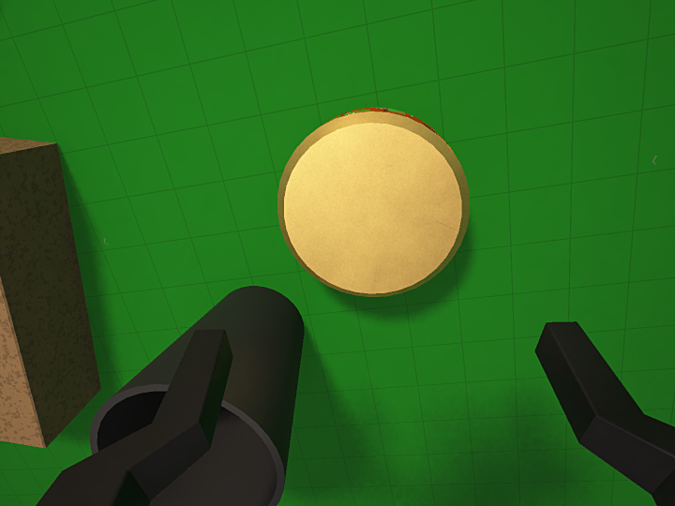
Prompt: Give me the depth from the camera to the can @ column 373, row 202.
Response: About 17.8 cm.

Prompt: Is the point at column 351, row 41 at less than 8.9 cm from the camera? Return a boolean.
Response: False

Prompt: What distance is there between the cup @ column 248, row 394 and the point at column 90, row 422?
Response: About 21.9 cm.

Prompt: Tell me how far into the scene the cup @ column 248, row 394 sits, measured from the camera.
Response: About 15.6 cm.

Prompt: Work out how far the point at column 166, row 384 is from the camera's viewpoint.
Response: About 14.6 cm.

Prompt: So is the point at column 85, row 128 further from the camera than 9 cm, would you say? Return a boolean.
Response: True

